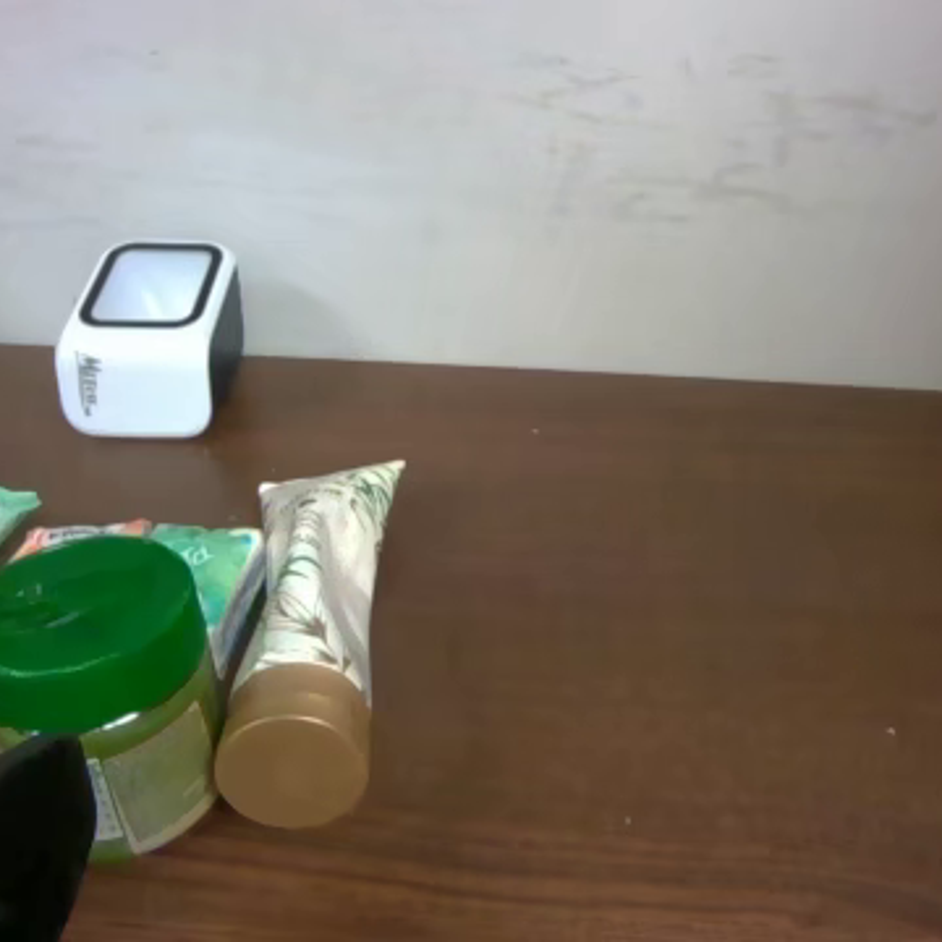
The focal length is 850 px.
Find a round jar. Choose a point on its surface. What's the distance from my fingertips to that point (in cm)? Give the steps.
Where the fingertips would meet: pixel (508, 779), depth ≈ 9.5 cm
Round jar: pixel (79, 629), depth ≈ 24.3 cm
Forward = object depth − fingertip depth = 24.3 − 9.5 = 14.8 cm
Right of the fingertips ≈ -12.4 cm
Down from the fingertips ≈ 1.2 cm
Total distance = √(forward² + right² + down²) = √(14.8² + (-12.4)² + 1.2²) = 19.3 cm
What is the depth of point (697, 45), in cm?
52.2
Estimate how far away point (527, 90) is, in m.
0.541
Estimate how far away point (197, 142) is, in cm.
56.7
